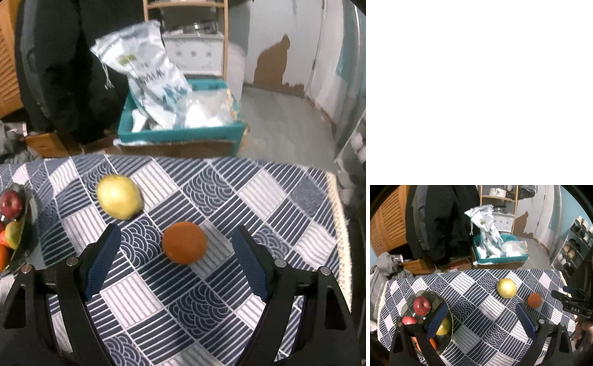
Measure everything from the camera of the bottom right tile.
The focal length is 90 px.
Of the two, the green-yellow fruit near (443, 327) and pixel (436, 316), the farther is the green-yellow fruit near (443, 327).
